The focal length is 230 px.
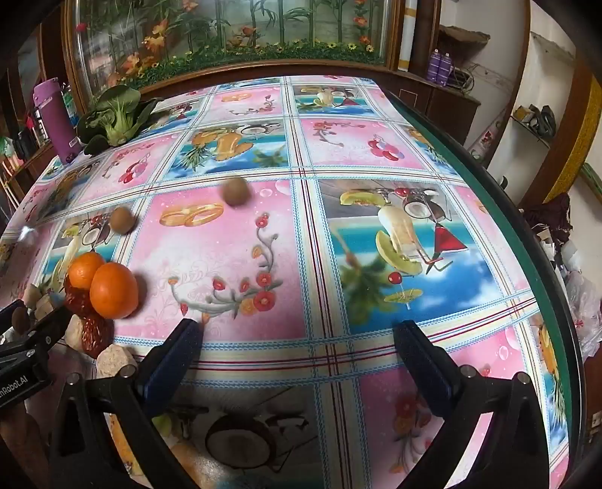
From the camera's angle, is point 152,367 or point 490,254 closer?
point 152,367

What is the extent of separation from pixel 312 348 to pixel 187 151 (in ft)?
0.76

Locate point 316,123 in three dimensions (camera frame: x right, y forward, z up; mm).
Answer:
(23, 254, 163)

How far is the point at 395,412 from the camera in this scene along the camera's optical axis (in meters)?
0.08

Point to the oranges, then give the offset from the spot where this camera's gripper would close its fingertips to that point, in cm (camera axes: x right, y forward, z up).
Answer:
(112, 289), offset (-9.8, -3.8, 1.8)

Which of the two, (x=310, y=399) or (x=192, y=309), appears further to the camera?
(x=192, y=309)

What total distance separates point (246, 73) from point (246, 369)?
1159 mm

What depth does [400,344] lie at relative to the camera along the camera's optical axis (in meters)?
0.10

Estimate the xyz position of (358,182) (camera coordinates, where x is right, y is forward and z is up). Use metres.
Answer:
(0.049, 0.179, 0.059)

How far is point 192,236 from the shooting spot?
0.14m

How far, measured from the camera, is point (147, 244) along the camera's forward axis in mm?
140

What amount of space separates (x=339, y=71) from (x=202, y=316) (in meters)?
1.20

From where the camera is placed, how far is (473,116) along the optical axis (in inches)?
35.58

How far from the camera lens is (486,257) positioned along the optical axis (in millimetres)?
137

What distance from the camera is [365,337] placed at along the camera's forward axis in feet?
0.35

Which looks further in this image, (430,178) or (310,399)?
(430,178)

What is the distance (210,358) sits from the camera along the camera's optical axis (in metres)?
0.10

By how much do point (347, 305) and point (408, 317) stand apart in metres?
0.04
